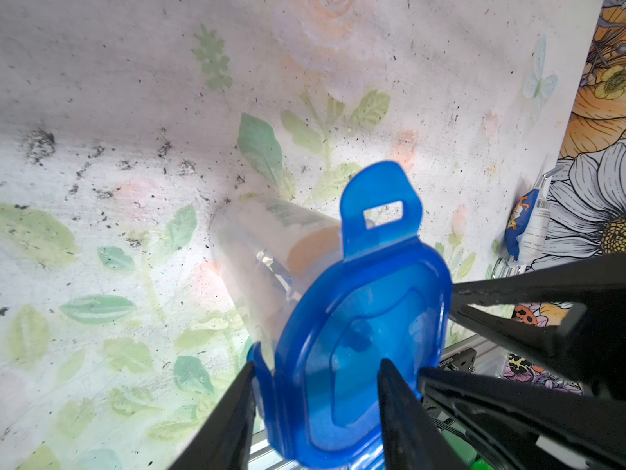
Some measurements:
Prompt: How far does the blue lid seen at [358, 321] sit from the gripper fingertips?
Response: 2.4 cm

